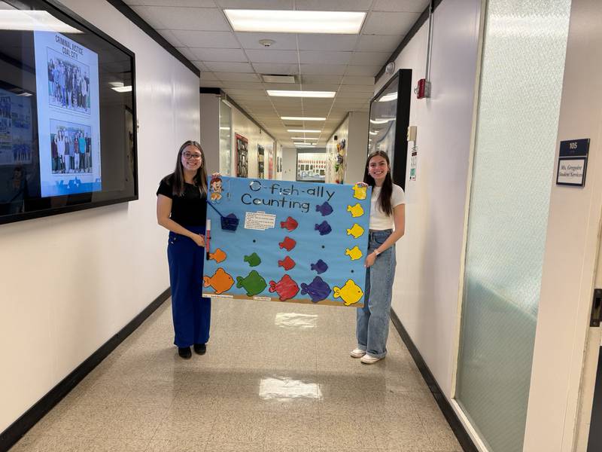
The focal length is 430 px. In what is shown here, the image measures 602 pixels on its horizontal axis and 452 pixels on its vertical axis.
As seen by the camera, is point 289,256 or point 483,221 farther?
point 289,256

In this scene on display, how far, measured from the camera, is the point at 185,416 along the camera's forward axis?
7.86 ft

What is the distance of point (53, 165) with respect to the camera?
7.55ft

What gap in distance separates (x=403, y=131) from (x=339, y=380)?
2121 mm

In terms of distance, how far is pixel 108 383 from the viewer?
8.89 ft

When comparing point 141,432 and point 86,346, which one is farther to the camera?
point 86,346

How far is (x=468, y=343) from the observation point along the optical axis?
7.43 feet

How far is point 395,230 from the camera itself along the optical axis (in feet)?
9.39

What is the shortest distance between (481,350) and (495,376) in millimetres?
162

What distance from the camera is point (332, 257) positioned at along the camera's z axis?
9.09 ft

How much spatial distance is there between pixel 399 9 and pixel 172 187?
7.20ft

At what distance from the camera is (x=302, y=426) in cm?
233

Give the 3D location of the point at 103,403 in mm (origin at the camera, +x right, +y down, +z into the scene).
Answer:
(-1146, 1029, 2492)

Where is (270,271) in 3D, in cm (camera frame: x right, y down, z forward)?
(-20, 30, 279)

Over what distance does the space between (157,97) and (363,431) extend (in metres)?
3.41

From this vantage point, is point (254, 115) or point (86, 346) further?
point (254, 115)

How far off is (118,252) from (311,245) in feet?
5.19

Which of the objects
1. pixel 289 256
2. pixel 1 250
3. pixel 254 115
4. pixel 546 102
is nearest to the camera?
pixel 546 102

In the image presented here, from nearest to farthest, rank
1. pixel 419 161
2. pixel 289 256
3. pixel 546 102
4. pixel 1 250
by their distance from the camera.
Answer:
pixel 546 102, pixel 1 250, pixel 289 256, pixel 419 161

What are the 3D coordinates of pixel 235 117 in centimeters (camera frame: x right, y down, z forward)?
(-127, -213, 840)

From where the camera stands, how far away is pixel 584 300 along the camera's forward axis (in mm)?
1268

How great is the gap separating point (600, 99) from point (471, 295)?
125 centimetres

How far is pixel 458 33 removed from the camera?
2502 millimetres
